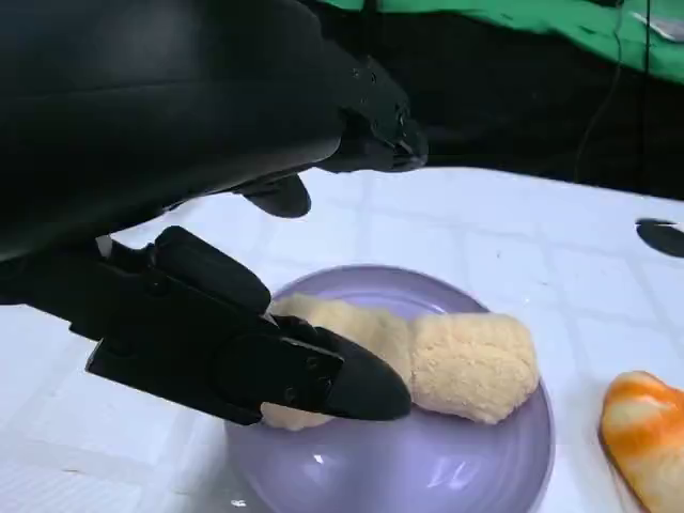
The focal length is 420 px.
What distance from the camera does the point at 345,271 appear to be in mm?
303

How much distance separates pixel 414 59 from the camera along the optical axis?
0.72 meters

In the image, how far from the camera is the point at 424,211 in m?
0.42

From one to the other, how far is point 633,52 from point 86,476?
0.84 metres

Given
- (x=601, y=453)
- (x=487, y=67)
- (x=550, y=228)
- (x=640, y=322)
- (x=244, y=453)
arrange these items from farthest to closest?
(x=487, y=67) → (x=550, y=228) → (x=640, y=322) → (x=601, y=453) → (x=244, y=453)

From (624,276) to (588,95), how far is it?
0.45m

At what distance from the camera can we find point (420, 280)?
0.30 meters

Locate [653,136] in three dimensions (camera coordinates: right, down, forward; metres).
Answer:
(0.516, -0.207, 0.702)

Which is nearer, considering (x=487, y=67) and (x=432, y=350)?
(x=432, y=350)

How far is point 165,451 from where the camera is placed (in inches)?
9.09

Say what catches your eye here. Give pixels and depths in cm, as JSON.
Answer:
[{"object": "plate", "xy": [428, 470], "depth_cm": 23.1}]

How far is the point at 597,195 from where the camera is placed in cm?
47.8

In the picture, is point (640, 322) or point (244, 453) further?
point (640, 322)

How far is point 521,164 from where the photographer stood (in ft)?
2.58

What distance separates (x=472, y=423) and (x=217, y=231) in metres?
0.26

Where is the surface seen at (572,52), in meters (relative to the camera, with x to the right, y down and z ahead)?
(0.354, -0.325, 0.656)

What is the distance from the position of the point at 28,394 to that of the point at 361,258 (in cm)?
24.8

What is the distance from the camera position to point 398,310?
295mm
